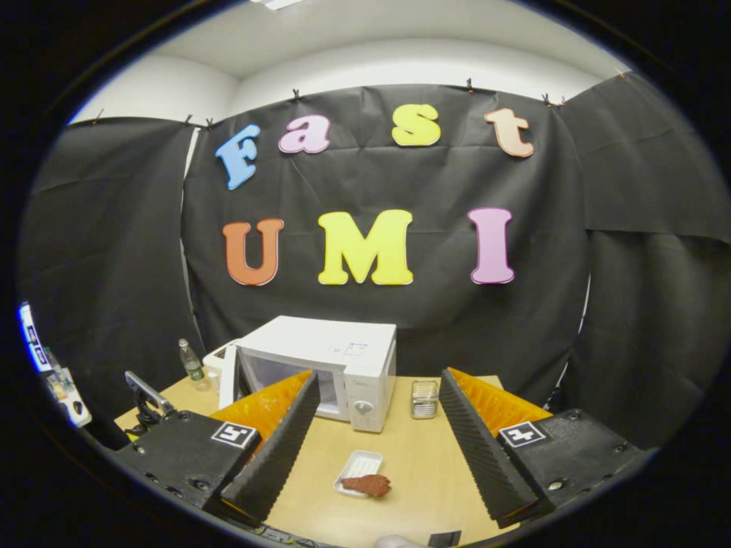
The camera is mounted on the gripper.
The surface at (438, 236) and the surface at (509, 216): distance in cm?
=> About 29.4 centimeters
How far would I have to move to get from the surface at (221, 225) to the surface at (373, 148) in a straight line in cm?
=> About 79.3 centimeters
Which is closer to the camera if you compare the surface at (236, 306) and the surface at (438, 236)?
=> The surface at (438, 236)
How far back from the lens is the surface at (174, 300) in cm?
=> About 91.6 centimeters
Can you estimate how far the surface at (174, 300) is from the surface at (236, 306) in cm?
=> About 34.0 centimeters
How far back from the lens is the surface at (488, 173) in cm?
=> About 78.6 centimeters
